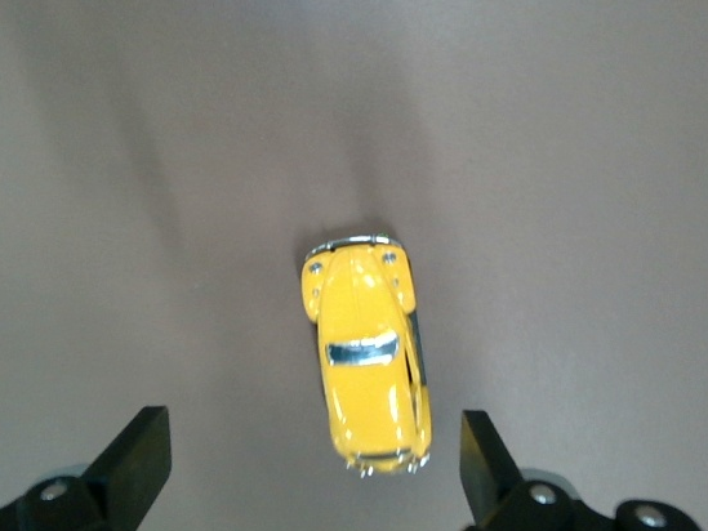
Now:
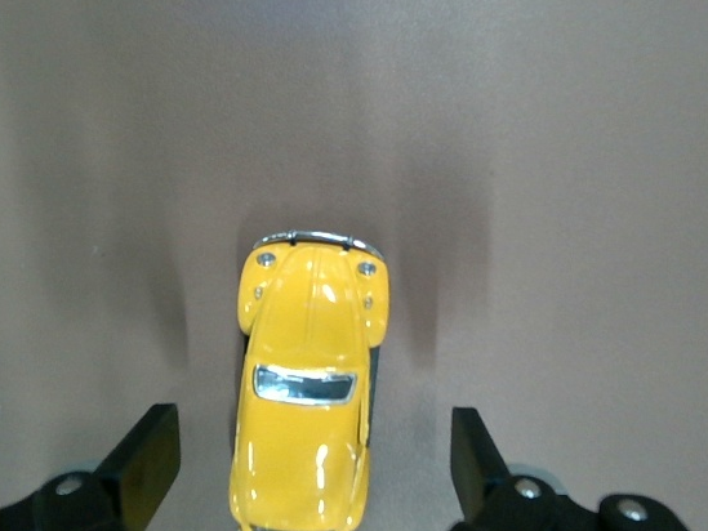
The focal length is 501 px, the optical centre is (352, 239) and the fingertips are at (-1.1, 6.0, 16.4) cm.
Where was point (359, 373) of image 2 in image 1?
[400, 334]
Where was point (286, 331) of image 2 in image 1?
[342, 315]
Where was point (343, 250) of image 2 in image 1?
[370, 247]
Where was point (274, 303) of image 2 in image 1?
[328, 297]
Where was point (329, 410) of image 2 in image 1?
[385, 365]
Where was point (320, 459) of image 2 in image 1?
[390, 400]
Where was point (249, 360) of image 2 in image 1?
[321, 342]
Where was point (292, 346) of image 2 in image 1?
[348, 325]
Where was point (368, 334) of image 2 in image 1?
[401, 305]
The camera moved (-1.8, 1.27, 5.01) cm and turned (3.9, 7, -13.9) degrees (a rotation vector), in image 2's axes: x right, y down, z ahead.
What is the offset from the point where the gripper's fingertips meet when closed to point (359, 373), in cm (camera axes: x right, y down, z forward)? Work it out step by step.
Match in image 1: (400, 334)
Lens distortion: small
Corrected for the turn = (400, 334) rotated by (-3.9, -7, 13.9) degrees = (311, 371)
Disparity in x = 311 - 359 = -48 px
Pixels from centre = 311 - 352 = -41 px
Depth = (focal length · move right - pixels from centre · move ahead) / disparity = (501 · (-1.8) - (-41) · 5.01) / (-48) = (-901.8 - (-205.41)) / (-48) = -696.39 / (-48) = 14.5 cm
Right of the camera = (x - centre x) · depth / focal length = (359 - 352) · 14.5 / 501 = 0.2 cm
Down from the camera = (y - centre y) · depth / focal length = (373 - 239) · 14.5 / 501 = 3.9 cm
From the fingertips = (right, down, depth) - fingertips = (0.2, 3.9, 14.5) - (-1.1, 6.0, 16.4) = (1.3, -2.1, -1.9) cm
Between the fingers? no
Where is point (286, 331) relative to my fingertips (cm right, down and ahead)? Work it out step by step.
Match in image 1: (342, 315)
Lens distortion: small
Corrected for the turn = (342, 315) rotated by (-3.9, -7, 13.9) degrees = (258, 339)
Disparity in x = 258 - 286 = -28 px
Pixels from centre = 258 - 352 = -94 px
Depth = (focal length · move right - pixels from centre · move ahead) / disparity = (501 · (-1.8) - (-94) · 5.01) / (-28) = (-901.8 - (-470.94)) / (-28) = -430.86 / (-28) = 15.4 cm
Right of the camera = (x - centre x) · depth / focal length = (286 - 352) · 15.4 / 501 = -2.0 cm
Down from the camera = (y - centre y) · depth / focal length = (331 - 239) · 15.4 / 501 = 2.8 cm
From the fingertips = (right, down, depth) - fingertips = (-2.0, 2.8, 15.4) - (-1.1, 6.0, 16.4) = (-0.9, -3.2, -1.0) cm
Between the fingers? no
